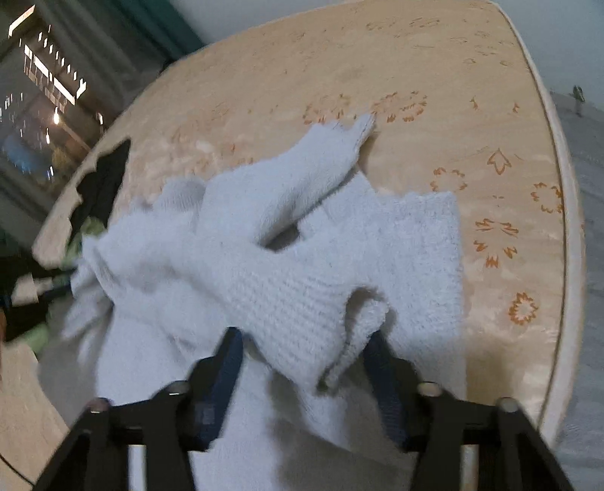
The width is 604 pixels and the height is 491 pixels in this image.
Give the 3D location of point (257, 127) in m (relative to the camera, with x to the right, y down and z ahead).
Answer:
(-0.067, -0.183, 0.349)

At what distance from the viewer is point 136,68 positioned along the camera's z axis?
0.92 m

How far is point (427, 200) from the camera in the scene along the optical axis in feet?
0.48

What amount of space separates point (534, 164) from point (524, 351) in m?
0.16

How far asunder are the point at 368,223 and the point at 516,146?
173 mm

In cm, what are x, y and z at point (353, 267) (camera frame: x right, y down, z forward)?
(2.5, 0.3, 15.2)

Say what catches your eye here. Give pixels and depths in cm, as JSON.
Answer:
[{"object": "pale blue knitted sweater", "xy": [396, 246], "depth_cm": 14.6}, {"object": "patterned beige mattress", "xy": [378, 57], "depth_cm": 33.5}, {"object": "black garment", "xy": [106, 181], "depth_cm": 53.7}]

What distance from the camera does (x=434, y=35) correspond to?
0.32 metres

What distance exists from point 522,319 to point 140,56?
1.58m

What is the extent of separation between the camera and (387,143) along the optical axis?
24.2 centimetres

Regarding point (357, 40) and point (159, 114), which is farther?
point (159, 114)

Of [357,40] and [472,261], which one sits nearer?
[472,261]

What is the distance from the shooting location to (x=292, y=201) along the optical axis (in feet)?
0.66

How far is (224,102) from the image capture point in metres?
0.45

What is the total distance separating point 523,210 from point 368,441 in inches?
7.37

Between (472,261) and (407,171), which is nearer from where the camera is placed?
(472,261)

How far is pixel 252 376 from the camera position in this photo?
138 mm

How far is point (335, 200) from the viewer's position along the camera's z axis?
20.2 cm
